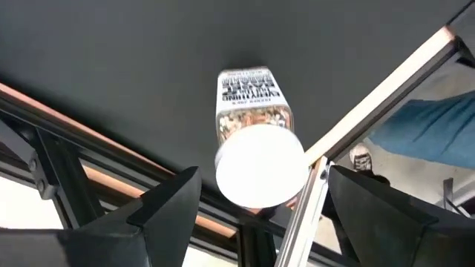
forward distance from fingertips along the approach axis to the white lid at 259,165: 0.3 inches
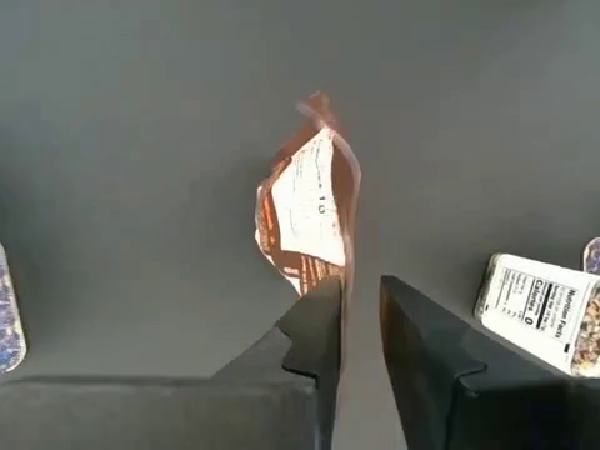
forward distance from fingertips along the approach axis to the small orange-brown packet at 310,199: 0.7 inches
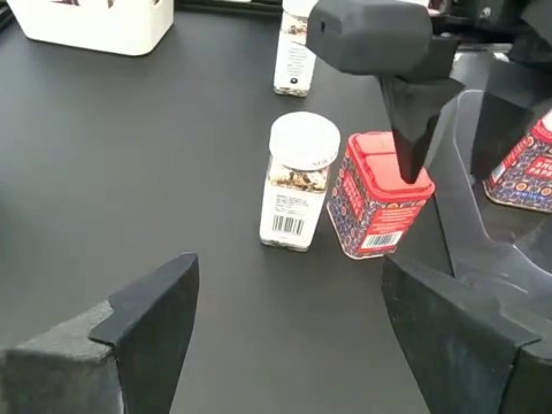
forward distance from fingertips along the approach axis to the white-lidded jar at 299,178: 5.6 inches
